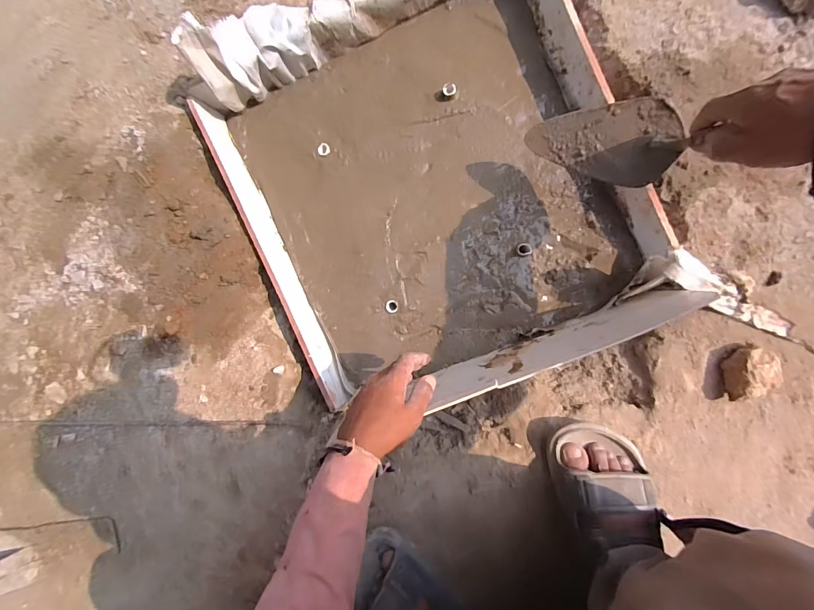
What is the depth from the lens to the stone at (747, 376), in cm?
45.6
